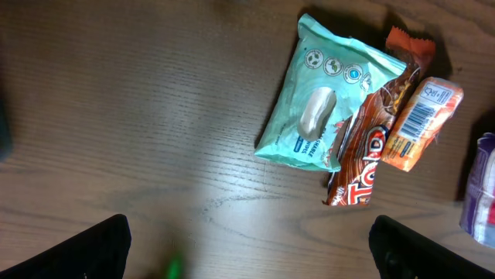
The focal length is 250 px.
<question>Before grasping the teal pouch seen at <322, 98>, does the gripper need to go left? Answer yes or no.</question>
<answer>no</answer>
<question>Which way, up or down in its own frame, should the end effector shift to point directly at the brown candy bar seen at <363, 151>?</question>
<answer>down</answer>
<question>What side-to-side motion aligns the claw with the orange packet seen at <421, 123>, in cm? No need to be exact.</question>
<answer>right by 14</answer>
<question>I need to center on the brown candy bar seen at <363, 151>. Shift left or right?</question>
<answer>right</answer>
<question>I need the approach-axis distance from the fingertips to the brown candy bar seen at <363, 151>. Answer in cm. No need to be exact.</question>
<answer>12</answer>
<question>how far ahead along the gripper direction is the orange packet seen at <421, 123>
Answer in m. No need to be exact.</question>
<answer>0.12</answer>
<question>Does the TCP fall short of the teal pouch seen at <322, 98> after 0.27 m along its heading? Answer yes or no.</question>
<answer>no</answer>
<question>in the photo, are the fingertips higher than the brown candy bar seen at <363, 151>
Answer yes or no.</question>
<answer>no</answer>
